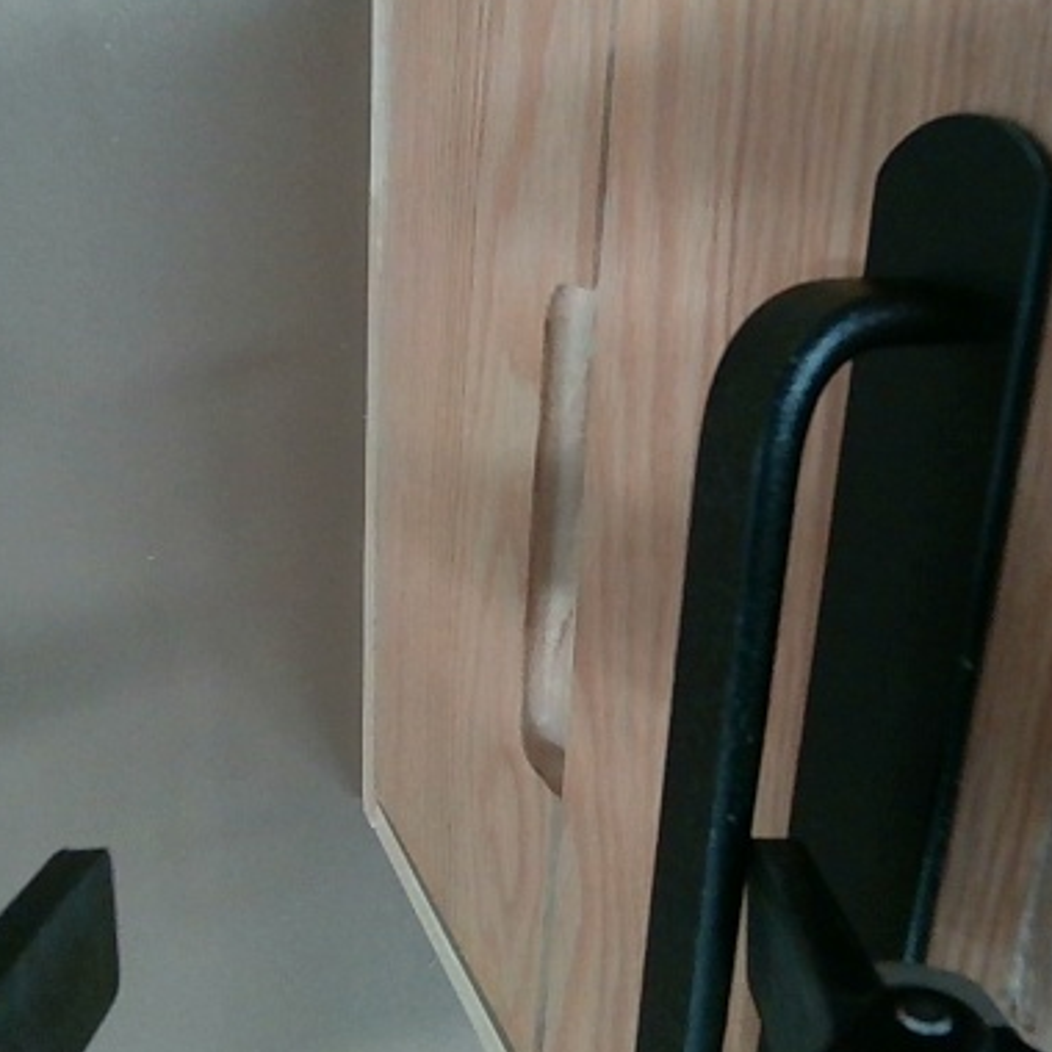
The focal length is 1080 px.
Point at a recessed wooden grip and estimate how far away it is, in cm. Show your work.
Pixel: (557, 535)
Edges: (542, 775), (569, 286)
Span in pixels = sqrt((569 - 542)^2 + (775 - 286)^2) = 490 px
Physical span: about 12.2 cm
Distance = focal length * physical span / span in pixels = 1080 * 12.2 / 490 = 26.9 cm
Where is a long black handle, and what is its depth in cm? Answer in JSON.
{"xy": [912, 563], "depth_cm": 15.0}
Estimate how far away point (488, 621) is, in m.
0.302
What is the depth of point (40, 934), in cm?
12.4
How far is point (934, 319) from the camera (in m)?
0.136
